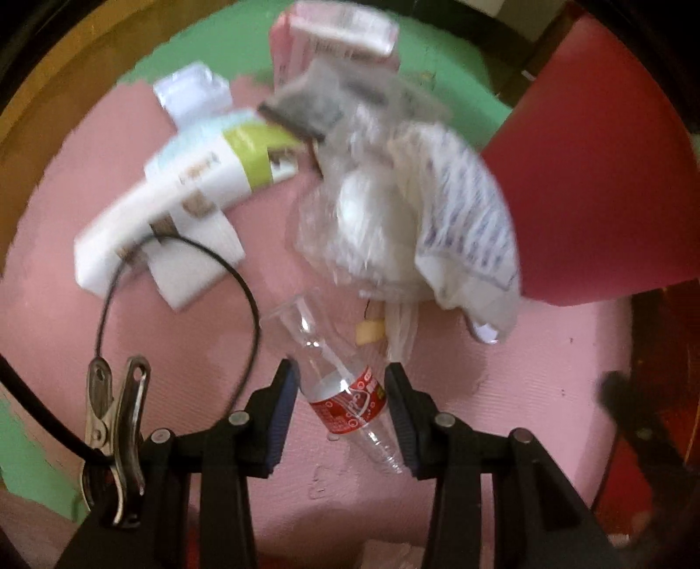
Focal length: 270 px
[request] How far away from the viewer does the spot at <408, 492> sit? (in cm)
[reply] About 18.6 cm.
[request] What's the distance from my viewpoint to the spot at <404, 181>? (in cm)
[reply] I'd estimate 17.0 cm.
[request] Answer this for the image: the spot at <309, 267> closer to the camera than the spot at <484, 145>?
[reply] Yes
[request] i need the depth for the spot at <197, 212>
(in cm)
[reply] Maybe 18.8 cm.
